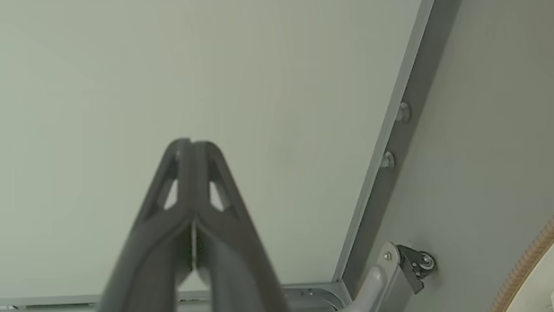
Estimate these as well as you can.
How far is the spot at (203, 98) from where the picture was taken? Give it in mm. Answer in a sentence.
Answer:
It's 686 millimeters away.
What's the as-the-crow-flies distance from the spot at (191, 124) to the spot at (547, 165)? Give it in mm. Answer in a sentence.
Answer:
It comes to 472 millimeters.
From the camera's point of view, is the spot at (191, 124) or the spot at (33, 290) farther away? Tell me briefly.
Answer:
The spot at (33, 290), I'd say.
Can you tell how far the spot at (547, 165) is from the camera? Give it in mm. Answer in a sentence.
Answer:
It's 613 millimeters away.
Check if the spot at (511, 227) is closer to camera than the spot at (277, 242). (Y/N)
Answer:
Y
